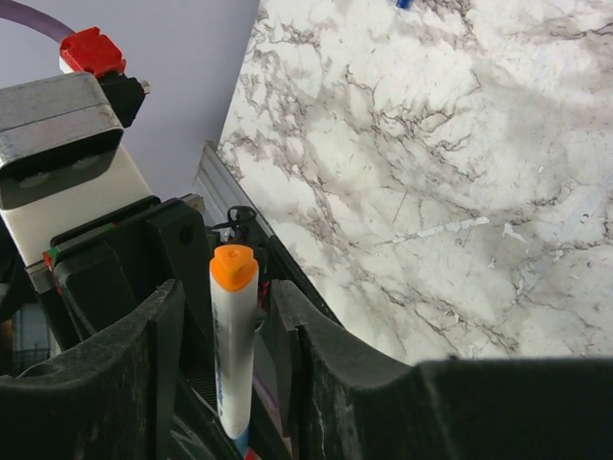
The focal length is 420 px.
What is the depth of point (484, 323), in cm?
29.9
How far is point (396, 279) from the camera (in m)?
0.371
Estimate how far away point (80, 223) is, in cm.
16.6
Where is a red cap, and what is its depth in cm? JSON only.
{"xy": [89, 52], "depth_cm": 15.0}
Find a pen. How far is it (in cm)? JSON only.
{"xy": [234, 266], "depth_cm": 10.7}
